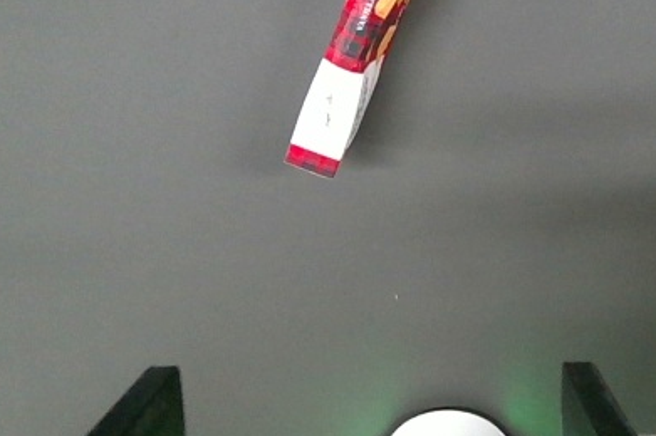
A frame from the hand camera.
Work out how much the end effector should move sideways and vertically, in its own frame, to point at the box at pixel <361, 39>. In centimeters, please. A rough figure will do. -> 3 centimeters to the left / 9 centimeters up
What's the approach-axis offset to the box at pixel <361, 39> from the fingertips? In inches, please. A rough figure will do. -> 13 inches
